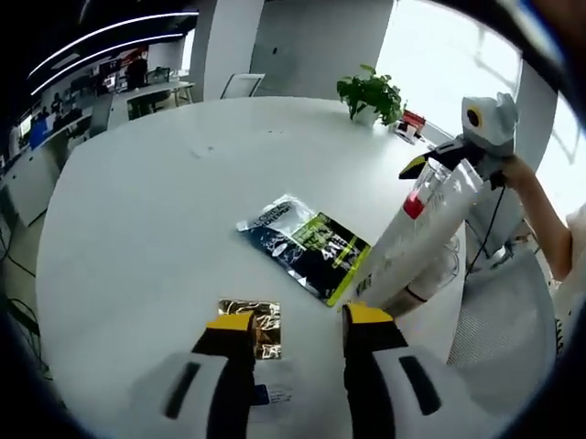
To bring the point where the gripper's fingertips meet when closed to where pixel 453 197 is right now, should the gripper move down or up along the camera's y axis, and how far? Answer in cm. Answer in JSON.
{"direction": "up", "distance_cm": 6.2}

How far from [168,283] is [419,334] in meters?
0.313

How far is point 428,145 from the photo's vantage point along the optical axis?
1.090 m

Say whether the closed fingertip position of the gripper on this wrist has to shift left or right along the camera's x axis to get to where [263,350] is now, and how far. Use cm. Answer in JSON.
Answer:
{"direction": "left", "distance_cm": 2.9}

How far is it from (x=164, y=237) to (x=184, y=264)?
0.184 ft

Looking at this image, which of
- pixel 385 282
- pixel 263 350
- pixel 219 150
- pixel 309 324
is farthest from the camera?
pixel 219 150

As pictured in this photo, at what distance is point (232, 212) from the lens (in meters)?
0.270

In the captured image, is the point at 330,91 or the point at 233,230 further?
the point at 330,91

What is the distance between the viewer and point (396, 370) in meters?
0.045

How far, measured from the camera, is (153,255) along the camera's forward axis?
0.189m

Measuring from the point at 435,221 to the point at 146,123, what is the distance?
0.842m

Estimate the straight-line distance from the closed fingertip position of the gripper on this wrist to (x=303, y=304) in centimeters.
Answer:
8.2

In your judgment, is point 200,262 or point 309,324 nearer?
point 309,324

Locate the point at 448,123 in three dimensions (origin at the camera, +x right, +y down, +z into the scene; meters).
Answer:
(1.728, -1.089, 1.494)

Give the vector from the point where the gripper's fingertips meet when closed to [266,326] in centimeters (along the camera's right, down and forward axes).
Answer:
(-2.7, 5.6, 4.4)

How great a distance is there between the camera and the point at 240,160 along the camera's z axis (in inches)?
14.81

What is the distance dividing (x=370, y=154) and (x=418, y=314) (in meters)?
0.504

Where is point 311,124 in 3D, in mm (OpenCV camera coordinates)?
(56, -353, 663)

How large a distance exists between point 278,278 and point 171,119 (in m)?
0.699

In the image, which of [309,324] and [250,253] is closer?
[309,324]

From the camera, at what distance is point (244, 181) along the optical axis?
32.7cm

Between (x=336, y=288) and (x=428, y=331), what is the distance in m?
0.150

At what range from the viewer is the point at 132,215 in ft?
0.722

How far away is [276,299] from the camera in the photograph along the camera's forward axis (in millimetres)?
192

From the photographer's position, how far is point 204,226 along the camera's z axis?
9.49 inches

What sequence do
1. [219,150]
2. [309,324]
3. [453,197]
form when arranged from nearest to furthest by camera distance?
[453,197] → [309,324] → [219,150]

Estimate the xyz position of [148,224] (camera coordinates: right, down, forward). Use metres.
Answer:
(-0.213, 0.008, 0.218)
